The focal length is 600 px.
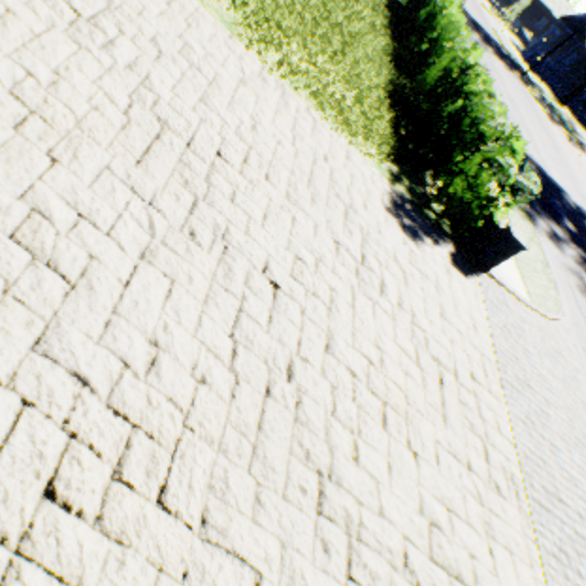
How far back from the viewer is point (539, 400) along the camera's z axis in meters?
10.9

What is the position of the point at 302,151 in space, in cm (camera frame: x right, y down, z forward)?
(12, -231, 969)

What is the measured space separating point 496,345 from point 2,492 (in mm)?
9042

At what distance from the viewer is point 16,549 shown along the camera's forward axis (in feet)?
11.3

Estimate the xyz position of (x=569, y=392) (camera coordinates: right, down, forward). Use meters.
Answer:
(4.99, 1.76, 12.19)

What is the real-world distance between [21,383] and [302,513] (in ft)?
8.76

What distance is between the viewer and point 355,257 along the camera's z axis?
8921 millimetres

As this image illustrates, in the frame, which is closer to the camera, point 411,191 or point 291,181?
point 291,181

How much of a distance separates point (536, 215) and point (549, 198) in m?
4.05

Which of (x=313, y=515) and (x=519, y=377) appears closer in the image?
(x=313, y=515)

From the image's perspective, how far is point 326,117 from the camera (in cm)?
1130

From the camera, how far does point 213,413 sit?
5.20m

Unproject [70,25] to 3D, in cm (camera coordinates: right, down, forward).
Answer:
(-270, -326, 677)

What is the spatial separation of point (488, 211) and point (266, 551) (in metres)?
9.08

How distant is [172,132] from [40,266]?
3.14 meters

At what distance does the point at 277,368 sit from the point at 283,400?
1.15 ft

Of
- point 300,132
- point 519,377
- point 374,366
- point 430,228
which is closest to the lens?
point 374,366

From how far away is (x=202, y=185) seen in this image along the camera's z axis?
7.00m

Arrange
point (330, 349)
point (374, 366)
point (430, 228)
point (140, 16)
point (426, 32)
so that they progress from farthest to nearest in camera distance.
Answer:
point (426, 32), point (430, 228), point (140, 16), point (374, 366), point (330, 349)

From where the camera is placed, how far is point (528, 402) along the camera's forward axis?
10.5 m

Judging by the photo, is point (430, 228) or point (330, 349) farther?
point (430, 228)

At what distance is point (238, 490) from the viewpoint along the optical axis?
4.97 meters

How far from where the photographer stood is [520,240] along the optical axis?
478 inches
